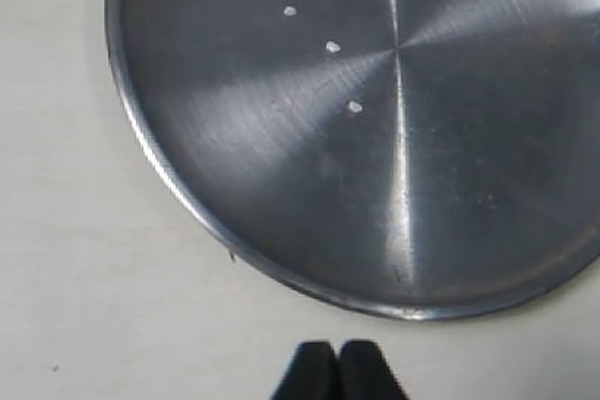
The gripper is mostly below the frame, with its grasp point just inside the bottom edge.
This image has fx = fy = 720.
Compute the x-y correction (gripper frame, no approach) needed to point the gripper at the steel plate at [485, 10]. 58 millimeters to the right / 44 millimeters up
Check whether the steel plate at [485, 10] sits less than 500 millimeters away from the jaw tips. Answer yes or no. yes
